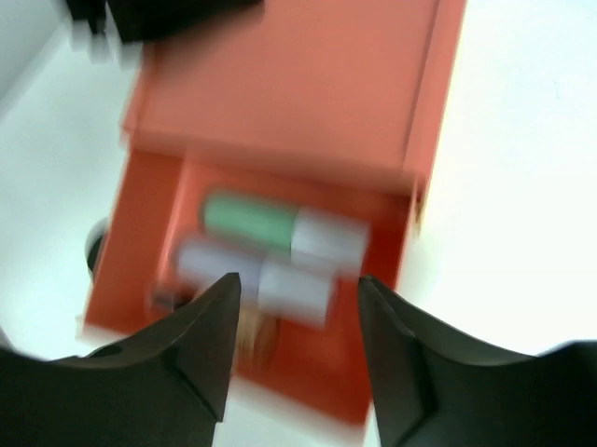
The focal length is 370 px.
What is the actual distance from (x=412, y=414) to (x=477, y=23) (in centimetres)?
35.3

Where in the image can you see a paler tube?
(253,274)

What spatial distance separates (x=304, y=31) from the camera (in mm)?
209

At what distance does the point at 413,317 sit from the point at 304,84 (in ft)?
0.507

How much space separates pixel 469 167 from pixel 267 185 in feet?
0.554

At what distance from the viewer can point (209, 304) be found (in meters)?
0.106

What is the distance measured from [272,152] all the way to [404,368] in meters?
0.154

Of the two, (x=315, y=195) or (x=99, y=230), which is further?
(x=99, y=230)

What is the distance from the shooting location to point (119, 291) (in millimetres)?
258

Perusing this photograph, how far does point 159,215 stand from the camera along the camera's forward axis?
278 mm

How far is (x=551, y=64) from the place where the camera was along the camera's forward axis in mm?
299

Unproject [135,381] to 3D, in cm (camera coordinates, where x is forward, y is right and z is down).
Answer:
(5.6, -2.6, 2.4)

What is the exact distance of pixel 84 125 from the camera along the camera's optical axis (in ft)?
1.357

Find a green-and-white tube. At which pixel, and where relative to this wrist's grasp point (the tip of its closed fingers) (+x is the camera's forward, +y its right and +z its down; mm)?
[281,228], offset (118, -15, -21)

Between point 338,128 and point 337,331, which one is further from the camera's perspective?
point 337,331

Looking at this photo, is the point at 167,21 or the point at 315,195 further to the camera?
the point at 315,195

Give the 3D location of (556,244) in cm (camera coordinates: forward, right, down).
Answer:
(28.0, 19.3, 1.3)

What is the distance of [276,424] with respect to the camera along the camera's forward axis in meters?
0.310

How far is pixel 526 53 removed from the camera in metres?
0.306
